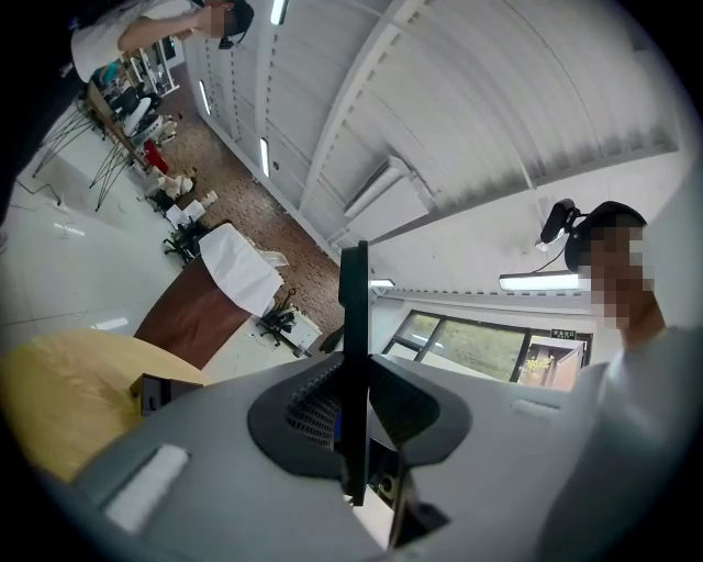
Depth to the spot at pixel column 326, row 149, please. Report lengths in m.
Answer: approximately 2.193 m
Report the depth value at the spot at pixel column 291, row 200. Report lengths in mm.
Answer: approximately 4273 mm
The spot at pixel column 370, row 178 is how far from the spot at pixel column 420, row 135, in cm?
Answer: approximately 77.5 cm
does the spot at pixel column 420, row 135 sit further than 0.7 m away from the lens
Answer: yes
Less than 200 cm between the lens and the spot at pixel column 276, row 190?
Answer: no
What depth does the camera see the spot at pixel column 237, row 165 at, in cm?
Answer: approximately 352.0 cm
